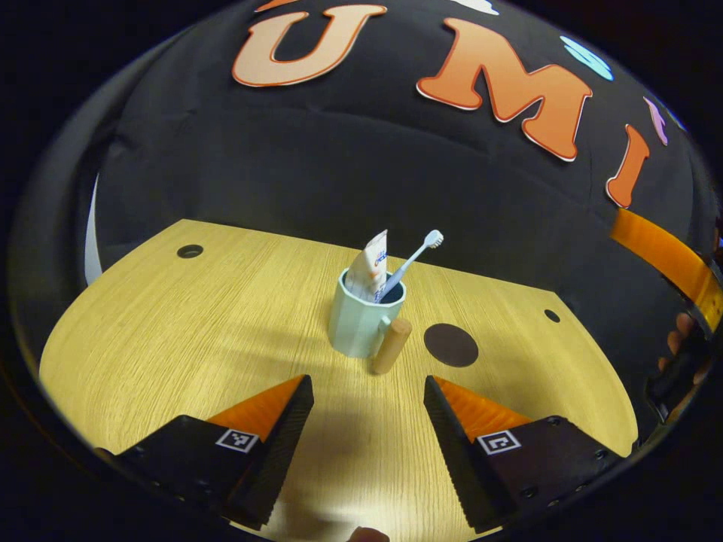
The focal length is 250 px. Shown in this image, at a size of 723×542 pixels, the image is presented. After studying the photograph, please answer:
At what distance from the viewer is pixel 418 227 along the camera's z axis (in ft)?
1.65

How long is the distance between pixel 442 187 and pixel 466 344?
1.107ft

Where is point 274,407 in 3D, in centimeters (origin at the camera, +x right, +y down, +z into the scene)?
(-4.5, 7.8, 9.8)

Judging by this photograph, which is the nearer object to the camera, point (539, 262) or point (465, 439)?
point (465, 439)

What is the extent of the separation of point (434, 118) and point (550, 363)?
0.57m

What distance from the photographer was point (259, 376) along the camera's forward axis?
22.7cm

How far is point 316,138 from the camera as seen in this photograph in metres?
0.39

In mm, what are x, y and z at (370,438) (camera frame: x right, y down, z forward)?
(9, 192, 188)

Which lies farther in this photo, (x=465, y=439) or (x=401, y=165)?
(x=401, y=165)

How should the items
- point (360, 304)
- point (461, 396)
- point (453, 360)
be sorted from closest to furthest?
point (461, 396), point (360, 304), point (453, 360)

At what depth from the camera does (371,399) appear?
23.4 centimetres

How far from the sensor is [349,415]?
21.1cm

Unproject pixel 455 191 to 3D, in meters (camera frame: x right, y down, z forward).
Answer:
(0.190, -0.185, 0.440)

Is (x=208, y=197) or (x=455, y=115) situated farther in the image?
(x=208, y=197)

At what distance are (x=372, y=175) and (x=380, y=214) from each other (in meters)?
0.10

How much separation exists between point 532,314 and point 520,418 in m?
0.53

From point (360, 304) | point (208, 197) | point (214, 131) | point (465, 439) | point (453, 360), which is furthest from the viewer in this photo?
point (208, 197)

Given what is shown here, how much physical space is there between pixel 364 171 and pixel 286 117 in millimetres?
209

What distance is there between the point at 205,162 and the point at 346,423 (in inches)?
24.24

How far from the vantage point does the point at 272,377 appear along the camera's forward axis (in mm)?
231

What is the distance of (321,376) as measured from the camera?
9.82 inches

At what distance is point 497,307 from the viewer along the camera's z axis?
46.4cm

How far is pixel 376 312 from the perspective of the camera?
0.23 meters
